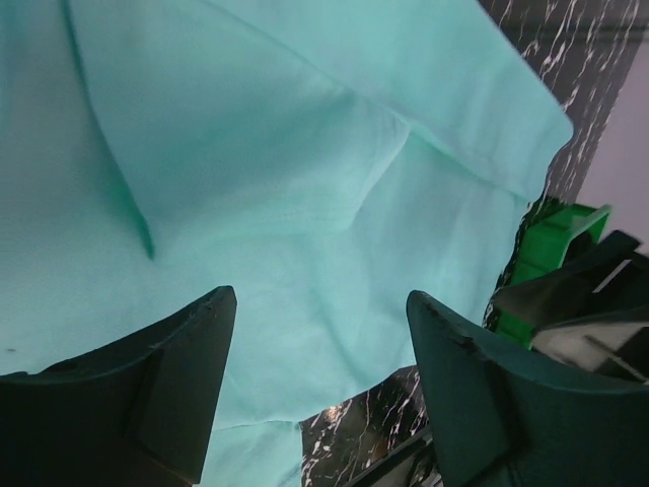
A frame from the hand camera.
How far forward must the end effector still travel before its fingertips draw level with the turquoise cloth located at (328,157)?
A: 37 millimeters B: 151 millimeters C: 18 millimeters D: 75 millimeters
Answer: D
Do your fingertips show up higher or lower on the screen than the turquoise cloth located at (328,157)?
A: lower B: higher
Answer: A
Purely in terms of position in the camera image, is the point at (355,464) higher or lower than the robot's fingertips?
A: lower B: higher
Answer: A
